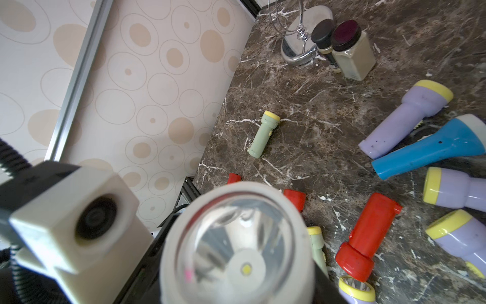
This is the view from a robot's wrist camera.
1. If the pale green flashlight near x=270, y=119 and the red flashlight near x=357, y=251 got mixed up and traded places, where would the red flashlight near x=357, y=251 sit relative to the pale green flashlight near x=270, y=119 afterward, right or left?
Left.
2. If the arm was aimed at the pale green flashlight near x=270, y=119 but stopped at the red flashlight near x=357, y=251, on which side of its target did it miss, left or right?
Right.
